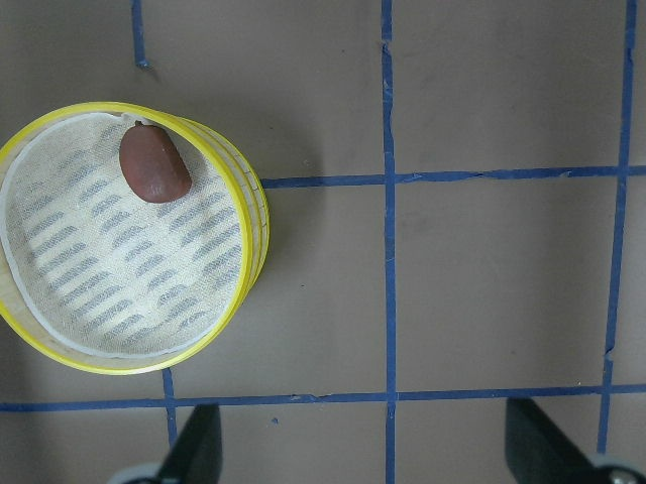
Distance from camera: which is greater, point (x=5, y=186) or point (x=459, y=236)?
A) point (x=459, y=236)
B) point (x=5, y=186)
A
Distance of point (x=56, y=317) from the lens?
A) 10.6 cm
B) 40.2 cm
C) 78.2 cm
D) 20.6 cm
B
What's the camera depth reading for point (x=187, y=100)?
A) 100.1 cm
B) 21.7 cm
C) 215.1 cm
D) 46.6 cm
D
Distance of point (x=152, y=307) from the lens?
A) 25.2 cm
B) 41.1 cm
B
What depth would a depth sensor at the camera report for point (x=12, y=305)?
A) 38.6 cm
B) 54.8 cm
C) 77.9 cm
A
